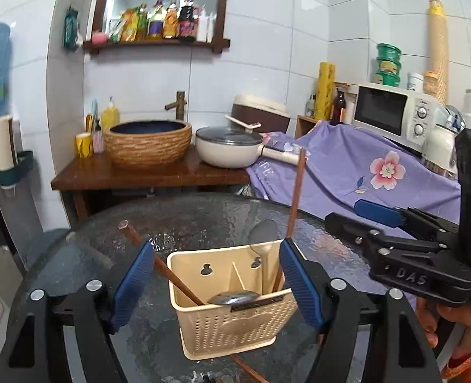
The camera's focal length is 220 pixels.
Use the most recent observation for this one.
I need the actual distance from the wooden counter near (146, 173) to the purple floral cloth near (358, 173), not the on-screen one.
Roughly 85.8 cm
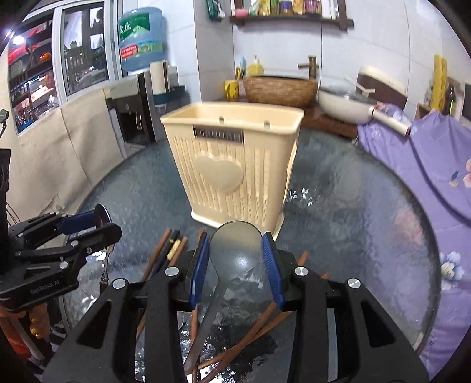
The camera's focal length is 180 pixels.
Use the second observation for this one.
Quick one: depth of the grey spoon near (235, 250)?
Roughly 11.1 cm
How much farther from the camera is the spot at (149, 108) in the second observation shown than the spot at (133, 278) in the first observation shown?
70.3 cm
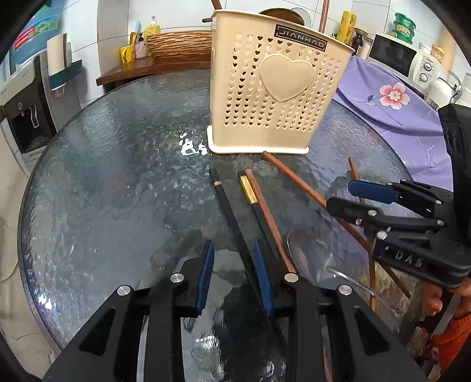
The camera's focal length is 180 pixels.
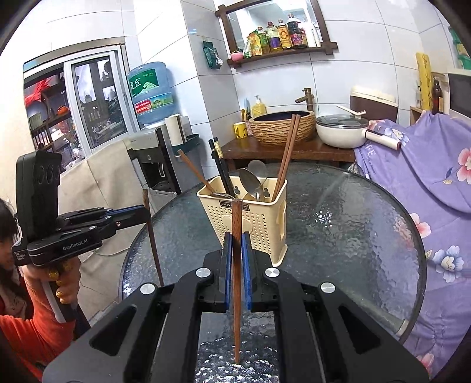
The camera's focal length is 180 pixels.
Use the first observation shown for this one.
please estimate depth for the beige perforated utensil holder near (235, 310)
Roughly 17.3 cm
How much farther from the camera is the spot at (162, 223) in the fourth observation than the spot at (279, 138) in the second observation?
40.2 cm
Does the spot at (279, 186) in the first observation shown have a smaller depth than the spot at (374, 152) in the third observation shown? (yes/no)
No
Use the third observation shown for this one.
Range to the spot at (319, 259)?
Roughly 13.8 cm
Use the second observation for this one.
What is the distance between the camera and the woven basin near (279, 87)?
Roughly 66.9 cm
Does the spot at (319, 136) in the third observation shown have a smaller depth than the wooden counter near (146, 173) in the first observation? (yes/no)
Yes
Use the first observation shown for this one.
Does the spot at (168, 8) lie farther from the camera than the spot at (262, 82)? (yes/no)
No
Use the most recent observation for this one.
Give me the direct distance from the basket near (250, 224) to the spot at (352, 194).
Roughly 35.5 cm
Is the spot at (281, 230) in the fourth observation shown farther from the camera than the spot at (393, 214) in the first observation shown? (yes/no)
Yes
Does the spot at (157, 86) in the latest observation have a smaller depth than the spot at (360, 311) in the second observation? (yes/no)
No
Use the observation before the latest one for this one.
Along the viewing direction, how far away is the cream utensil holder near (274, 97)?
Roughly 15.4 cm
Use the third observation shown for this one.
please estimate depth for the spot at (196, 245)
Roughly 13.5 cm
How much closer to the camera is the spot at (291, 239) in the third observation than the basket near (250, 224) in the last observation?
13.5 cm
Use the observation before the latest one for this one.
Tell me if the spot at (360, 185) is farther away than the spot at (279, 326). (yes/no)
Yes
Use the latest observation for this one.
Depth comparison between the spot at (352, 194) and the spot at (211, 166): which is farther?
The spot at (211, 166)
